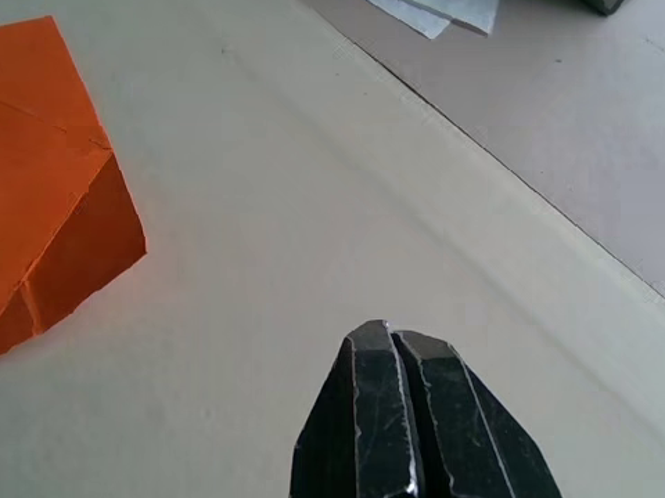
Operator: If I'm looking through this camera, how far away is pixel 378,281? Use cm.
Robot: 20.8
Operator: If I'm looking through this camera, how far away is pixel 424,371? Use cm.
Robot: 7.4
Operator: If I'm looking through this camera, how far away is pixel 517,357? Use cm.
Robot: 20.4
Operator: If I'm looking through this camera, how far away is pixel 329,169? Use cm.
Robot: 22.8
Operator: If I'm looking through this camera, how far away is pixel 532,136? Use cm.
Robot: 26.1
Operator: If I'm looking through this camera, how far away is pixel 595,107? Use cm.
Robot: 27.9
Operator: Distance, pixel 595,107 to pixel 517,357? Use cm.
Robot: 15.2
Operator: What depth would a depth sensor at the camera report for pixel 408,61? Use cm.
Robot: 26.8
